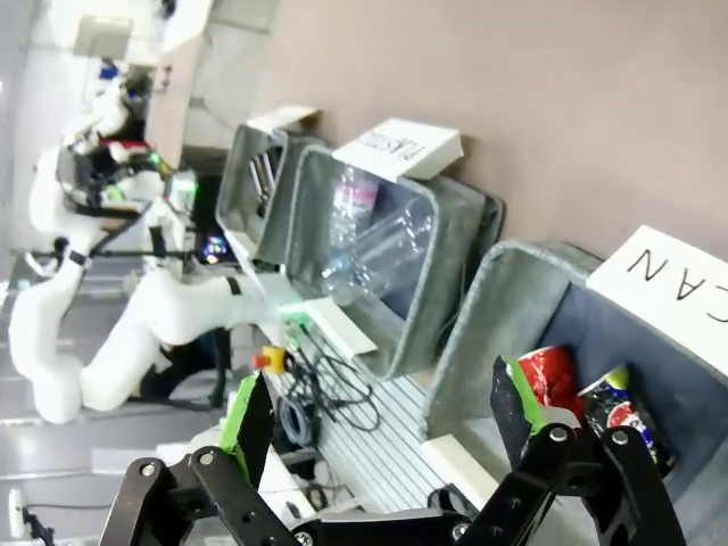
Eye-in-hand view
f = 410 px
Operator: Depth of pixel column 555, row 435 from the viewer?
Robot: It's roughly 0.10 metres from the lens.
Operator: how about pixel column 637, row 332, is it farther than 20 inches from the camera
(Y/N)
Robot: N.
